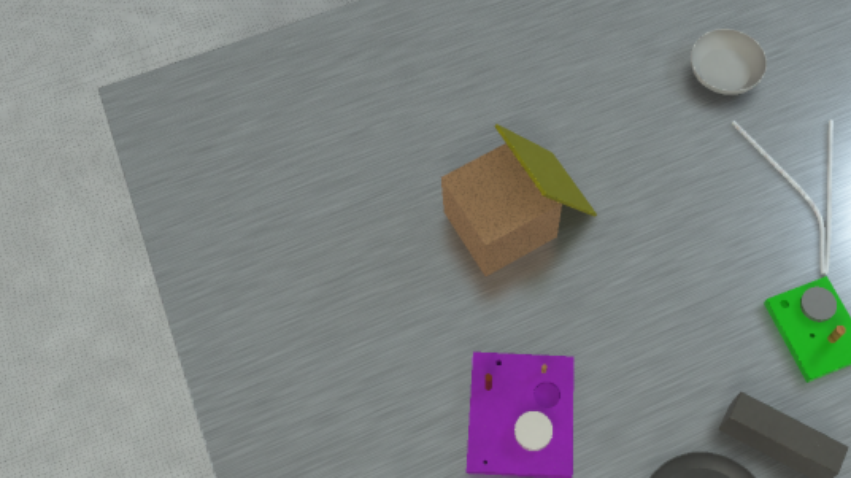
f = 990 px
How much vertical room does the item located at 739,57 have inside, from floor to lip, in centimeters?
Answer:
2
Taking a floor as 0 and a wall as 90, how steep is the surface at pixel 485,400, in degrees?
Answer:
0
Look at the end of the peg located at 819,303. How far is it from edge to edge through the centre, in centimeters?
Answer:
4
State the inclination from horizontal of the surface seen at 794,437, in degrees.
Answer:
0
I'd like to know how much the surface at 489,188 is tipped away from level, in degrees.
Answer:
0
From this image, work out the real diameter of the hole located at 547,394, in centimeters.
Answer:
3
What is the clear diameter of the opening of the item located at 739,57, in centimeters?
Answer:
9
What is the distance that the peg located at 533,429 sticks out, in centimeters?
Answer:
1
